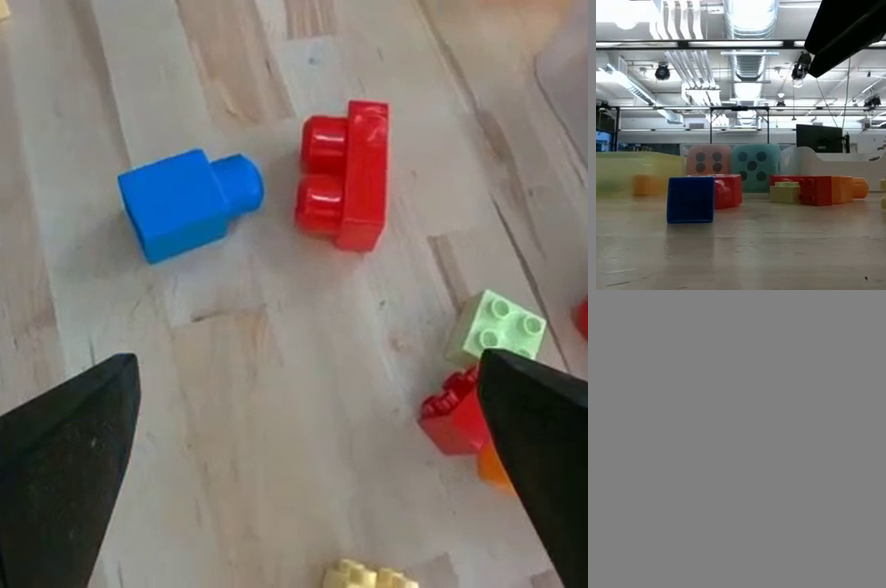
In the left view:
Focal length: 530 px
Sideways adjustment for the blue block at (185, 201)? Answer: Left: 1.8 inches
